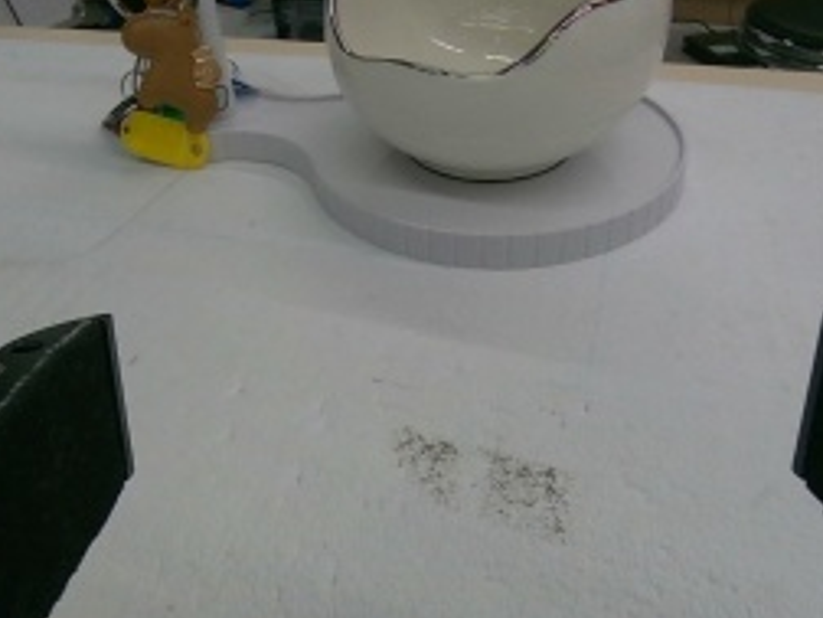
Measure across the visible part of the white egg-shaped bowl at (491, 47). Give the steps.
Real size: about 12.1 cm
Opposite edges: (331, 52), (661, 52)
Size in the image = 661 - 331 = 330 px
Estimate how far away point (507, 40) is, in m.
0.33
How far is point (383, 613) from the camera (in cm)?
16.9
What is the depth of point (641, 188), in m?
0.29
